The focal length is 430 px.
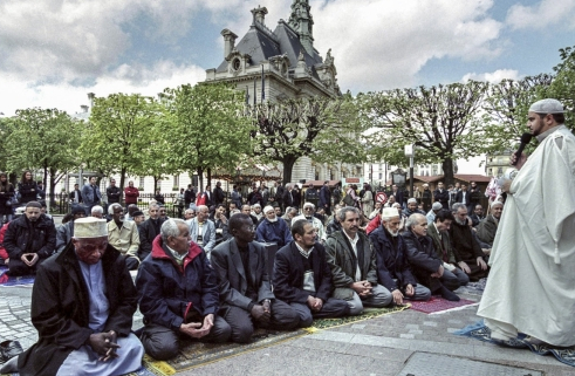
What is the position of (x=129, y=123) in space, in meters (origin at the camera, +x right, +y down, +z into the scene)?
(-11.69, -4.79, 32.23)

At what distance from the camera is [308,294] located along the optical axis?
5.26 m

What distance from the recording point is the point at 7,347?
4.05 m

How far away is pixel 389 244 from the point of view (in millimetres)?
6334

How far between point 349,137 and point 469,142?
34.9 ft

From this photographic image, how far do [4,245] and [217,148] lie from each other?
18.2 m

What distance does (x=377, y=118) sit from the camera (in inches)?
1252

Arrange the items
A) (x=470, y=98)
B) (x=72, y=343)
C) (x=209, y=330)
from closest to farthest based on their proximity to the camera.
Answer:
(x=72, y=343) < (x=209, y=330) < (x=470, y=98)

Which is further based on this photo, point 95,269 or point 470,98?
point 470,98

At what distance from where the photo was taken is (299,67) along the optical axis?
56261mm

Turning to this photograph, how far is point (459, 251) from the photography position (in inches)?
306

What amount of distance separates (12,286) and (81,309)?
15.1 feet

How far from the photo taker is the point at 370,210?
20769 mm

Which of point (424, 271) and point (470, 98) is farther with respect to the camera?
point (470, 98)

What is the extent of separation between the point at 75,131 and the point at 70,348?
134ft

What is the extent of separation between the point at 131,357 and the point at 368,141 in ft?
98.5

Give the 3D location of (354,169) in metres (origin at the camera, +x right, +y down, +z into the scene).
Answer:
(10.00, -2.81, 63.13)

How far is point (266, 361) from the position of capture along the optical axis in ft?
12.7

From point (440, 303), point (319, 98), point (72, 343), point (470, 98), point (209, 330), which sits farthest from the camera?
point (319, 98)

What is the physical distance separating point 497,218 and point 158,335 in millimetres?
7378

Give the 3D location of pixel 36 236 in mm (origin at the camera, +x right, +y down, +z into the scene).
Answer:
(-4702, 901, 8282)

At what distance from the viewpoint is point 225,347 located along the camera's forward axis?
428 cm

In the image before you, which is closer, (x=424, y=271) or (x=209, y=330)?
(x=209, y=330)
